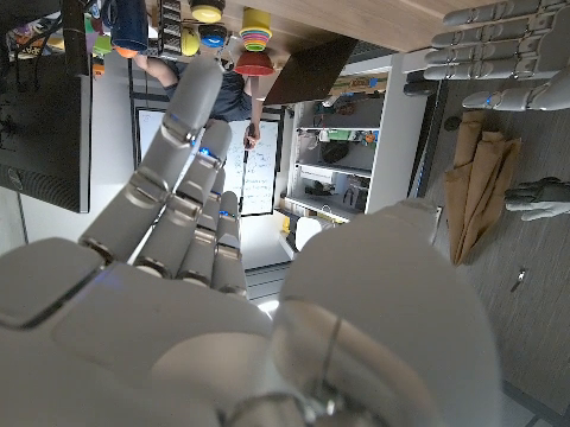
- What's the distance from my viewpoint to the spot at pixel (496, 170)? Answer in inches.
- 68.9 inches
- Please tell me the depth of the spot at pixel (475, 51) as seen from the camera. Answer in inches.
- 15.8 inches
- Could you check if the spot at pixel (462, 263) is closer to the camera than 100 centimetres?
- no
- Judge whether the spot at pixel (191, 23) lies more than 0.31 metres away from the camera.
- yes
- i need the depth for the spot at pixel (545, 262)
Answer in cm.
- 166.6 centimetres
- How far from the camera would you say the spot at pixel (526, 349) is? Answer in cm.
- 173.6 centimetres
